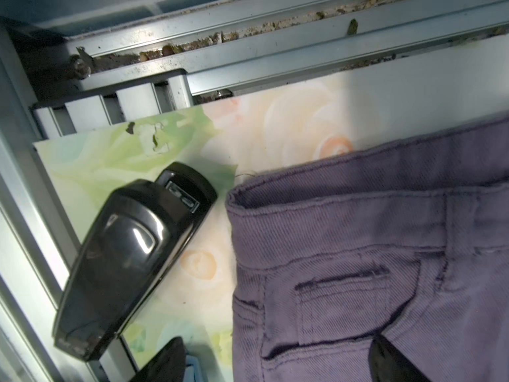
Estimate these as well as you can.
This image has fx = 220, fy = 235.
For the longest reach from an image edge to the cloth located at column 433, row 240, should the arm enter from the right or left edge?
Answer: left
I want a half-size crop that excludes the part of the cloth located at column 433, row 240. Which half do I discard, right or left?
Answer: right
